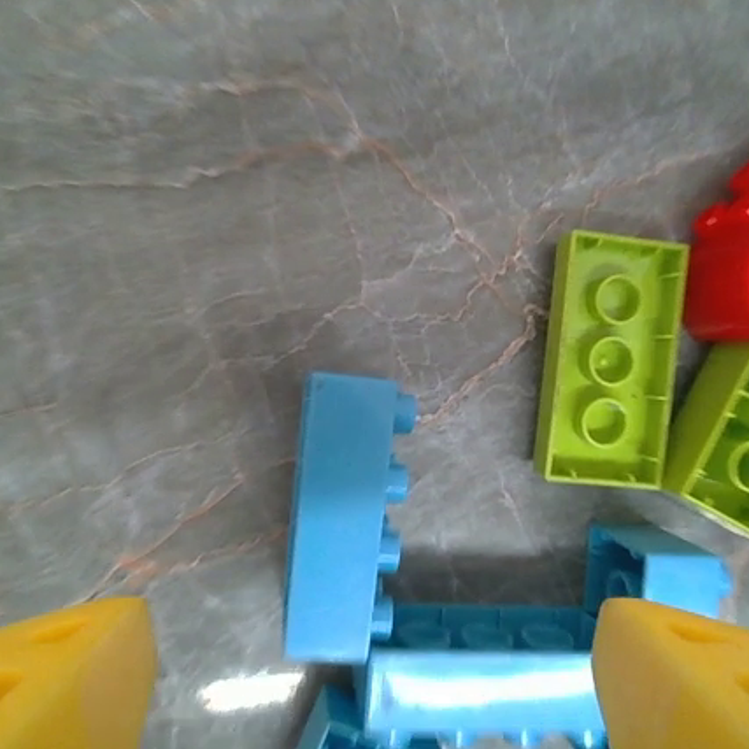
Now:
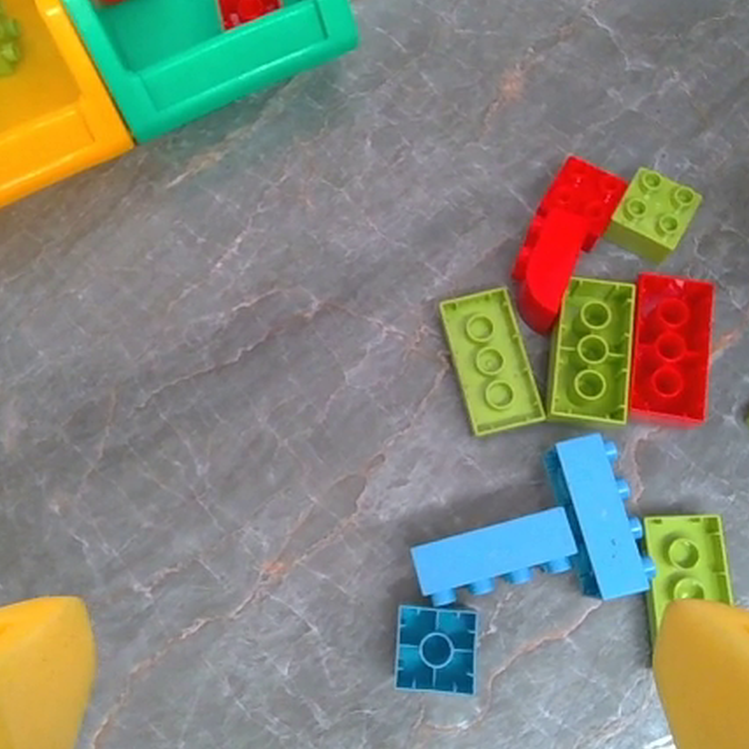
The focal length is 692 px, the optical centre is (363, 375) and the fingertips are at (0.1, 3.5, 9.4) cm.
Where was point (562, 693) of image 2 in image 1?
out of view
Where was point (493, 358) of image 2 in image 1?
[615, 357]
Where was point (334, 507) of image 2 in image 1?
[267, 501]
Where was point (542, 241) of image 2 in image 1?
out of view
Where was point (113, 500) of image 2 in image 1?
out of view
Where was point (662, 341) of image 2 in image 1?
out of view
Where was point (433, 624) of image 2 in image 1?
out of view
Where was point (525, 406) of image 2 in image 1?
[631, 451]
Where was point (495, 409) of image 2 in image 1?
[586, 442]
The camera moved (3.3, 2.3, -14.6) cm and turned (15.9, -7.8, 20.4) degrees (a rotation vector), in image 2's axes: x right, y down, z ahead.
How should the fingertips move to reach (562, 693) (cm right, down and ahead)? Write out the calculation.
In image 1: out of view, so can't triangulate
Estimated depth ~ 28.5 cm
Right of the camera = (x - centre x) * depth / focal length = (562 - 363) * 28.5 / 692 = 8.2 cm
Down from the camera = (y - centre y) * depth / focal length = (693 - 375) * 28.5 / 692 = 13.1 cm
From the fingertips = (right, down, depth) - fingertips = (8.2, 13.1, 28.5) - (0.1, 3.5, 9.4) = (8.1, 9.6, 19.1) cm
Between the fingers? no
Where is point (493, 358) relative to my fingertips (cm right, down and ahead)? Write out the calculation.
In image 1: (615, 357)
Lens distortion: small
Without the rotation = (615, 357) rotated by (-15.9, 7.8, -20.4) degrees = (742, 441)
Disparity in x = 742 - 493 = 249 px
Pixels from centre = 742 - 363 = 379 px
Depth = (focal length * move right - pixels from centre * move ahead) / disparity = (692 * 3.3 - 379 * (-14.6)) / 249 = (2283.6 - (-5533.4)) / 249 = 7817 / 249 = 31.4 cm
Right of the camera = (x - centre x) * depth / focal length = (493 - 363) * 31.4 / 692 = 5.9 cm
Down from the camera = (y - centre y) * depth / focal length = (358 - 375) * 31.4 / 692 = -0.8 cm
From the fingertips = (right, down, depth) - fingertips = (5.9, -0.8, 31.4) - (0.1, 3.5, 9.4) = (5.8, -4.3, 22.0) cm
Between the fingers? no
